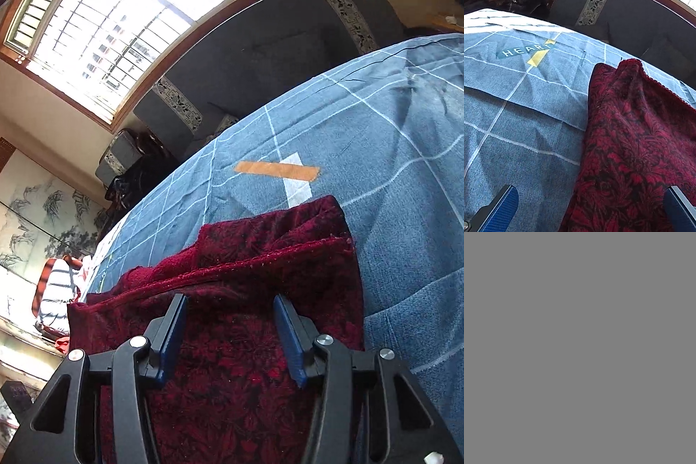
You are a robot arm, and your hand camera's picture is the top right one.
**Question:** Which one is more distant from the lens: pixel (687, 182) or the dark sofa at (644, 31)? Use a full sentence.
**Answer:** Checking pixel (687, 182) against the dark sofa at (644, 31), the farther from the camera turns out to be the dark sofa at (644, 31).

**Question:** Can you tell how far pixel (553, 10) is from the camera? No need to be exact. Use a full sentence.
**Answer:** Relative to the camera, pixel (553, 10) sits at a depth of 1.17 metres.

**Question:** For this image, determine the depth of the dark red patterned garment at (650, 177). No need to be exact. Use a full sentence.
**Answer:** The distance from the camera to the dark red patterned garment at (650, 177) is 0.12 metres.

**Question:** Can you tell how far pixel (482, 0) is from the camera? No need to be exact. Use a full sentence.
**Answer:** In camera coordinates, pixel (482, 0) has a depth of 0.77 metres.

